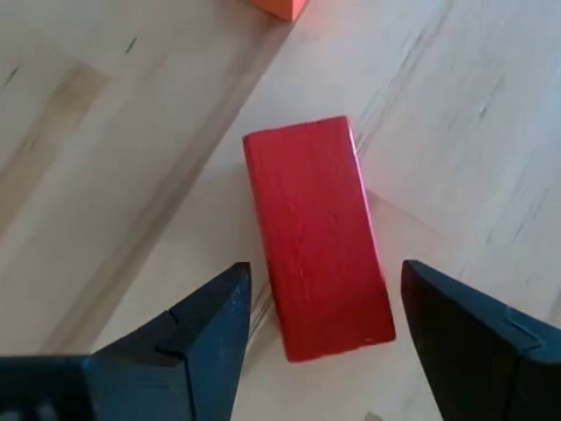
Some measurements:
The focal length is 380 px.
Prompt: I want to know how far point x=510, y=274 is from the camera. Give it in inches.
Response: 4.9 inches

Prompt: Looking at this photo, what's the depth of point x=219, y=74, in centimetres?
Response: 13.1 centimetres

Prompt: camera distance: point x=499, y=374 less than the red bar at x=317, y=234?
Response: yes

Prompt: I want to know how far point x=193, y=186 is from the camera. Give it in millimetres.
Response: 128 millimetres

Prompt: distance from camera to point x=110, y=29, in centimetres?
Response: 13.2 centimetres

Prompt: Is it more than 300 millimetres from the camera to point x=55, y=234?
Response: no

